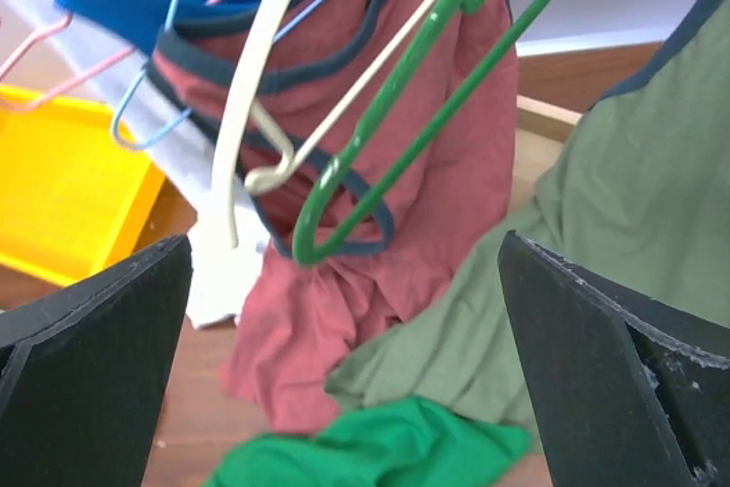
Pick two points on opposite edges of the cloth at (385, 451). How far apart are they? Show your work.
Physical size ≈ 29.2 cm
Edges: (232, 451), (524, 451)
Size in pixels = 524 - 232 = 292 px
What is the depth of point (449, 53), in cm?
43.6
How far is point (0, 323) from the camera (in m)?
0.09
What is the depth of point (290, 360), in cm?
58.4
